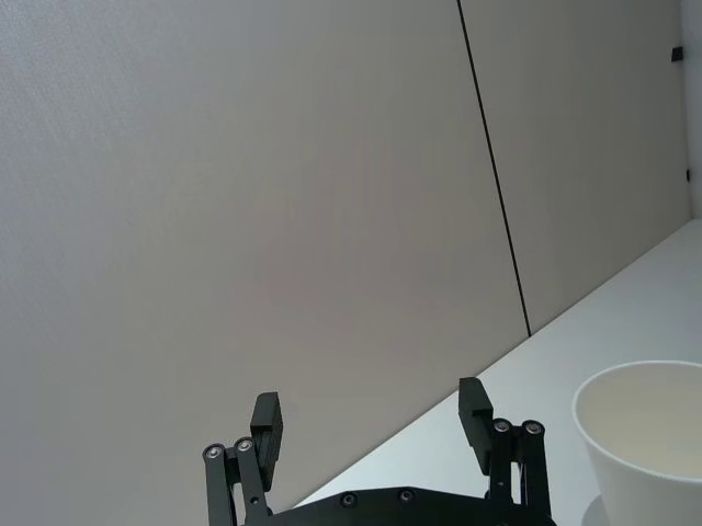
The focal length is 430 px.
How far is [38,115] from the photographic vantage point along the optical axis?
0.256 m

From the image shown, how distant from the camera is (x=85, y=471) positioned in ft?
0.962

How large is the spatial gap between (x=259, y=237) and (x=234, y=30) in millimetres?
149

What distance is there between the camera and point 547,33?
458 millimetres

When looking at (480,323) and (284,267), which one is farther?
(480,323)

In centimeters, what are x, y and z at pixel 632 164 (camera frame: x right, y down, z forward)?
(37.7, -12.4, 57.7)

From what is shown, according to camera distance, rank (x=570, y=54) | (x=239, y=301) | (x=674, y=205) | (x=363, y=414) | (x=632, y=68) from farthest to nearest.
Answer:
(x=674, y=205), (x=632, y=68), (x=570, y=54), (x=363, y=414), (x=239, y=301)

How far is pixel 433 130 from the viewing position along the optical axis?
406 mm

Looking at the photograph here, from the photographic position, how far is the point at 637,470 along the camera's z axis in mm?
188

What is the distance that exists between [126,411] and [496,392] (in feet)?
1.045

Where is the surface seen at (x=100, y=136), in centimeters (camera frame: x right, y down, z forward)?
(-16.1, -7.7, 27.3)

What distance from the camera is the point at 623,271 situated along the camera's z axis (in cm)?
56.4

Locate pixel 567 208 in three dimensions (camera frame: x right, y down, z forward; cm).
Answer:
(26.1, -5.9, 52.2)

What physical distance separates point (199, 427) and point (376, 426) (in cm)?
16.9

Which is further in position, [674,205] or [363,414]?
[674,205]

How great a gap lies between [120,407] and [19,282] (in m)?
0.106

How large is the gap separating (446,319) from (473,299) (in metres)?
0.040

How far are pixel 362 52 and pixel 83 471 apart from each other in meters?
0.376

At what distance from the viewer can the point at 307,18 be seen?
0.328 metres

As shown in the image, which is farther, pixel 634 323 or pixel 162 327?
pixel 634 323

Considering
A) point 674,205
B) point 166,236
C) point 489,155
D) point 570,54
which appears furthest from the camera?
point 674,205

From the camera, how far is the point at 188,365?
321mm

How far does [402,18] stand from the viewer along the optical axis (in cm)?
36.9
